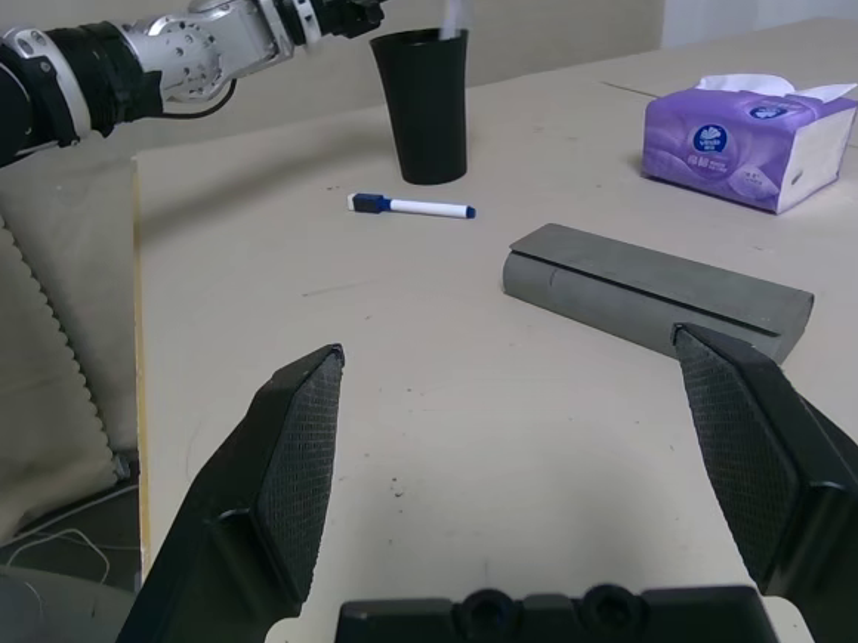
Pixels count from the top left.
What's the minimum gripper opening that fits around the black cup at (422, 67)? around 65 mm
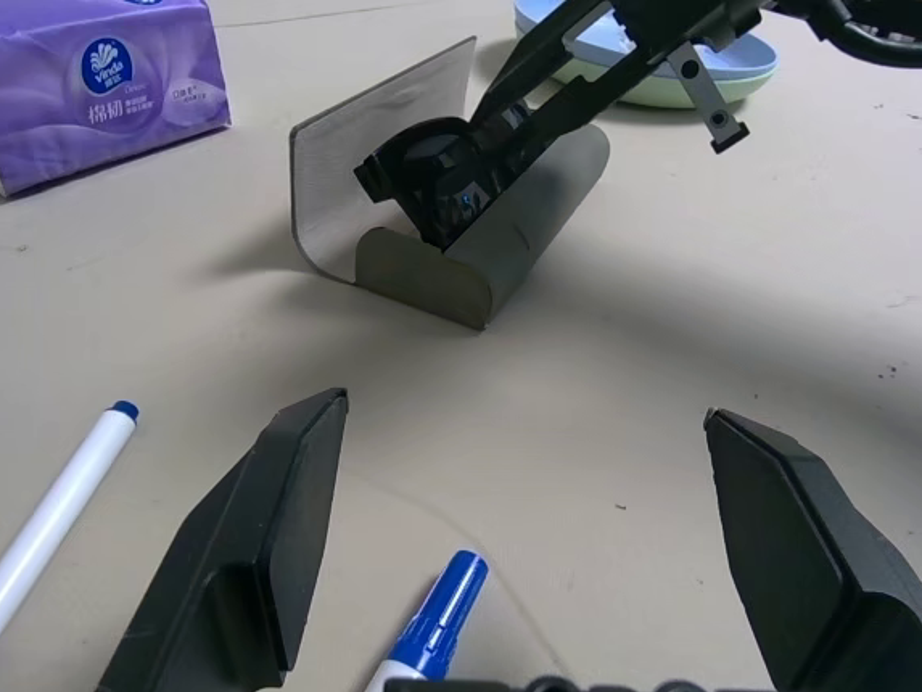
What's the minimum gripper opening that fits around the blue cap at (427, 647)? around 10 mm
